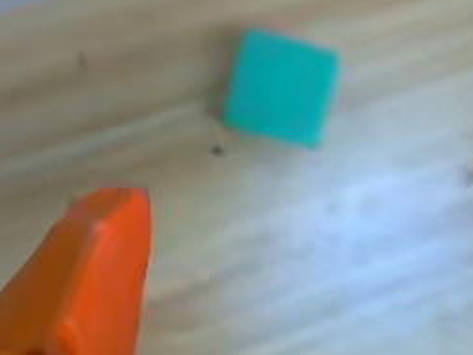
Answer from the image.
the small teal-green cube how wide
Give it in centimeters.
3.9 centimeters
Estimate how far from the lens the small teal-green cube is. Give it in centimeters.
30.0 centimeters
